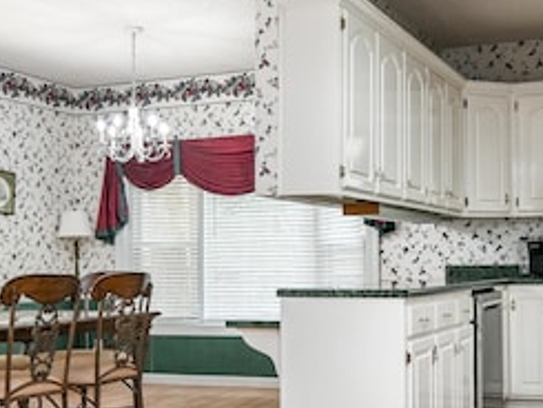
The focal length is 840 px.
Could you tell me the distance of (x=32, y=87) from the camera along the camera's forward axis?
25.4 feet

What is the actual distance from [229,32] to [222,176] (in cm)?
151

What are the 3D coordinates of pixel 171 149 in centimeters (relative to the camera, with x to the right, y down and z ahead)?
(-87, -47, 773)

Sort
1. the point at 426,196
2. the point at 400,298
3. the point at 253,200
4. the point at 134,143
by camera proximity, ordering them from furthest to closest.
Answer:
1. the point at 253,200
2. the point at 134,143
3. the point at 426,196
4. the point at 400,298

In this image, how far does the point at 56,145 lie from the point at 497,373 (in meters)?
4.61

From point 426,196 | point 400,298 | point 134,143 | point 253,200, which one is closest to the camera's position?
point 400,298

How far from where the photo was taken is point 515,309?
18.7 ft

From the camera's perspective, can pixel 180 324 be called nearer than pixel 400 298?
No

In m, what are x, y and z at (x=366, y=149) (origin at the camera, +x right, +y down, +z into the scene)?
(0.50, -0.28, 4.41)

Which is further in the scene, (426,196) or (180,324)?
(180,324)

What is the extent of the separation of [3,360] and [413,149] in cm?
267

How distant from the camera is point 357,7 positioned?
4.29m

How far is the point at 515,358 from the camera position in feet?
18.6

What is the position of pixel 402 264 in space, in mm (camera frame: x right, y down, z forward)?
(1054, 492, 6700)

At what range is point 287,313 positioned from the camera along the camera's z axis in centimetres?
404

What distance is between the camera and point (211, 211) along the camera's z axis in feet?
25.2

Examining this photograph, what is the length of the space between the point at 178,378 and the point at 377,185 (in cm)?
376

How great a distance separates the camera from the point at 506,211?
19.8 feet

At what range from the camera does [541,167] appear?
236 inches

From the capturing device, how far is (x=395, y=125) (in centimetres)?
483

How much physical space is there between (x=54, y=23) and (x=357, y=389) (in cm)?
364

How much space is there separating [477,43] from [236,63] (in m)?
2.00
